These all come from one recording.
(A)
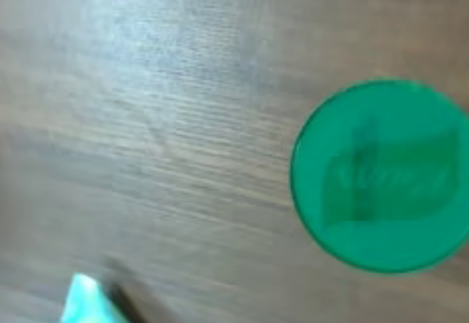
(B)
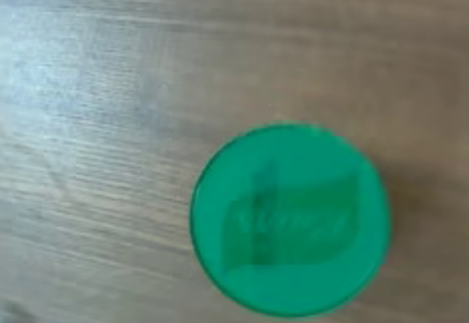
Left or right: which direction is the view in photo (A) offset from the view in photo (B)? Left
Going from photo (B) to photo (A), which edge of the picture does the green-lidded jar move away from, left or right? Left
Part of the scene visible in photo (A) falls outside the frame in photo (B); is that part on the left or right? Left
